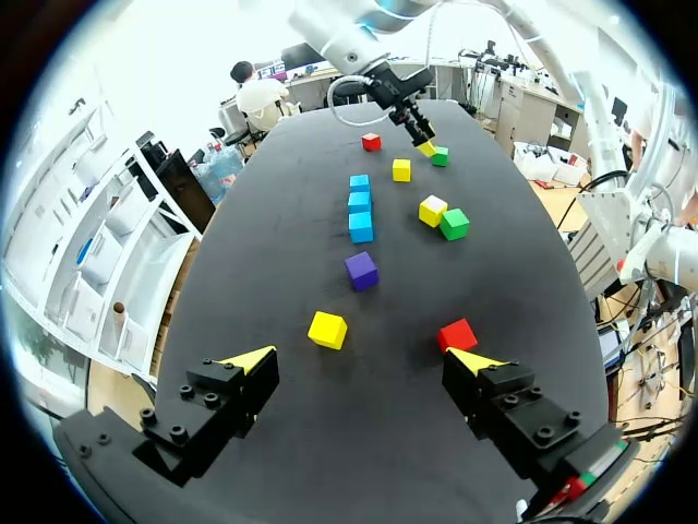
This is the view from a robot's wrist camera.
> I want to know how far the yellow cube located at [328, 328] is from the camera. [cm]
23.1 centimeters
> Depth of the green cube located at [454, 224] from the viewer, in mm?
285 millimeters
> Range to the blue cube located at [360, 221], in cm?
30.9 centimeters
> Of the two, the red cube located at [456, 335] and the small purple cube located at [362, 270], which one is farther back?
the small purple cube
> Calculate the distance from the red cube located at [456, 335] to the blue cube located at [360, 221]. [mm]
191 millimeters
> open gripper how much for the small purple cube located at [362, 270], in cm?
3.1 centimeters
